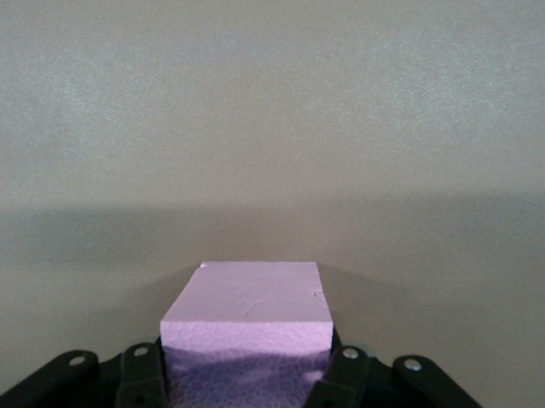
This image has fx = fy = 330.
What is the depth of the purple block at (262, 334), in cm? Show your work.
Actual size ≈ 5.8 cm
Endpoints: (161, 334), (331, 334)
Size in the image = 331 - 161 = 170 px
Depth = focal length × actual size / size in the image = 330 × 5.8 / 170 = 11.3 cm
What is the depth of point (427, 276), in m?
0.17
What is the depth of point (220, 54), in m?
0.15
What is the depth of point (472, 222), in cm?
16.5
